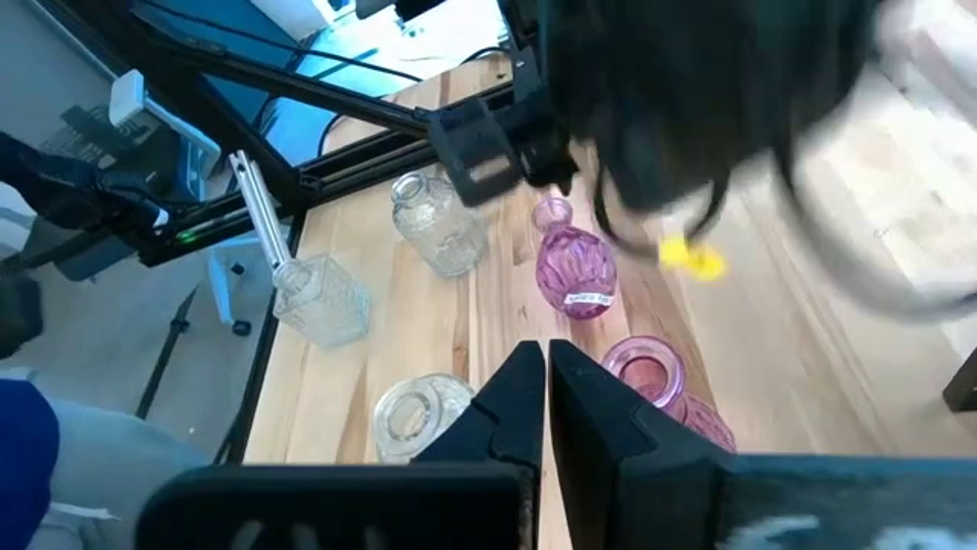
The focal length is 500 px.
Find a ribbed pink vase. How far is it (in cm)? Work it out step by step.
Location: (574, 260)
Endpoints: (538, 259), (611, 255)
Size in pixels = √((611 − 538)² + (259 − 255)²) = 73 px
True size ≈ 5.3 cm
Depth = focal length × true size ÷ size in pixels = 500 × 5.3 ÷ 73 = 36.3 cm
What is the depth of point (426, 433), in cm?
28.0
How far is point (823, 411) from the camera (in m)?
0.29
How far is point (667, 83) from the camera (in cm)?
14.1
